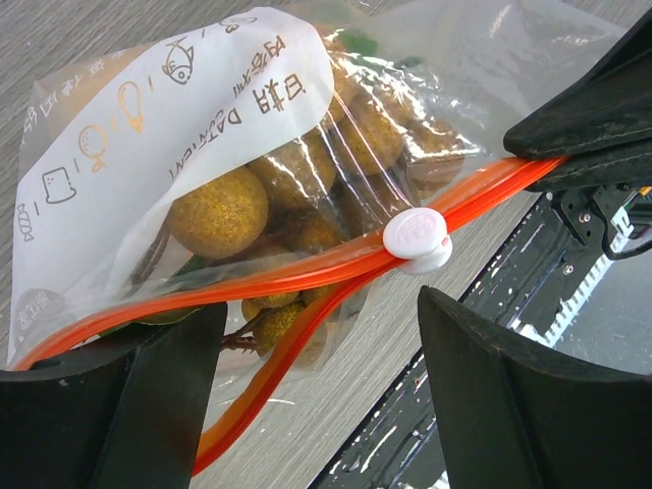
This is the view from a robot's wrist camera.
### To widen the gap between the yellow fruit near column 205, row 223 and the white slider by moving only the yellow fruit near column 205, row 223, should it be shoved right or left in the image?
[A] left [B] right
A

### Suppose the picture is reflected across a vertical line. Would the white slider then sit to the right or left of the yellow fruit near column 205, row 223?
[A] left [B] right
A

